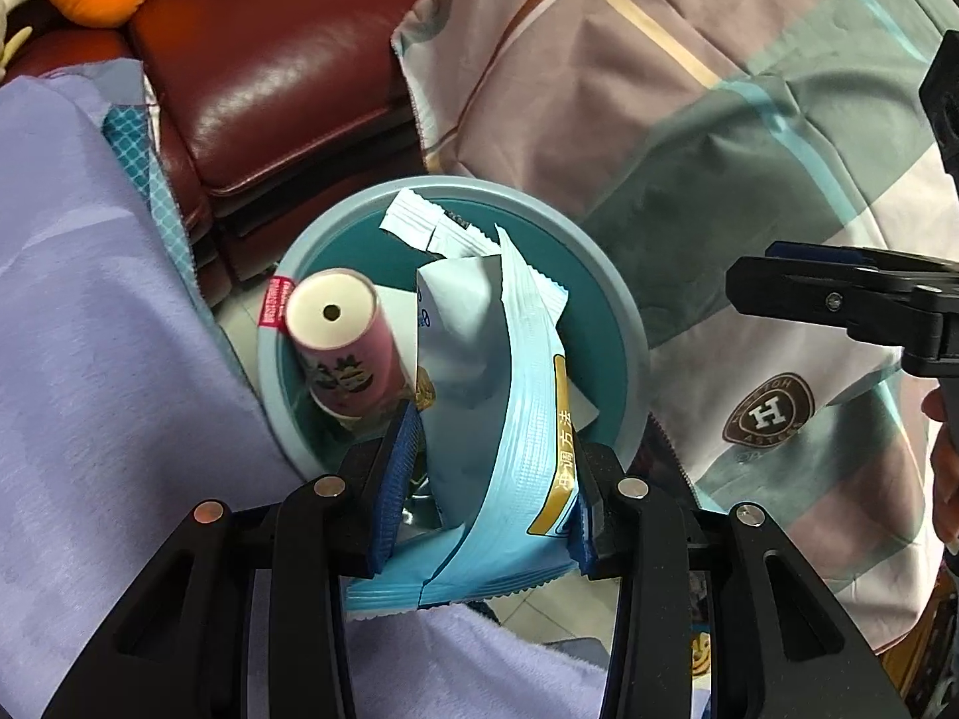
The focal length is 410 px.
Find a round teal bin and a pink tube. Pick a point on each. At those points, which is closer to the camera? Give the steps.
Round teal bin: pixel (612, 305), depth ≈ 26.8 cm
Pink tube: pixel (346, 344), depth ≈ 20.4 cm
Depths: 20.4 < 26.8
Closer: pink tube
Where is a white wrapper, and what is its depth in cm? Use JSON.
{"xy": [423, 222], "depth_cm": 11.8}
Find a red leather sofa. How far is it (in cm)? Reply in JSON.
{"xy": [270, 59], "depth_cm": 30.4}
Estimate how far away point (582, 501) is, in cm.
7.8
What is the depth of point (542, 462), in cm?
7.9
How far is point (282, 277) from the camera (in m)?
0.204
